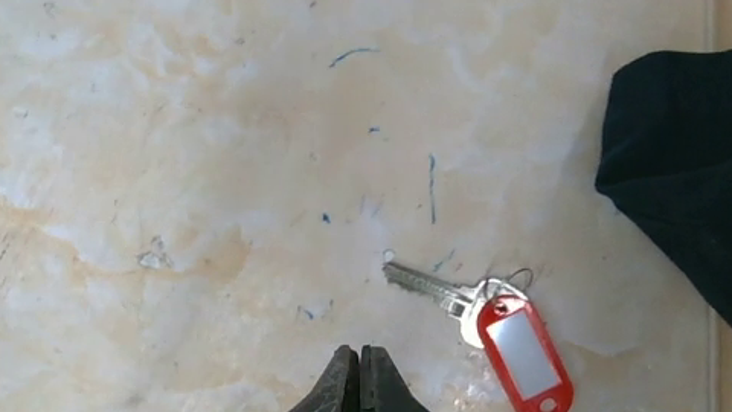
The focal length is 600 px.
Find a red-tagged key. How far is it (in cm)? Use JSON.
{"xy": [520, 348], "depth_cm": 21.3}
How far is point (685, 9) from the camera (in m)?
0.213
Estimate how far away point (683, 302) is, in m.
0.214
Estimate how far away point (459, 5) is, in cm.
21.2
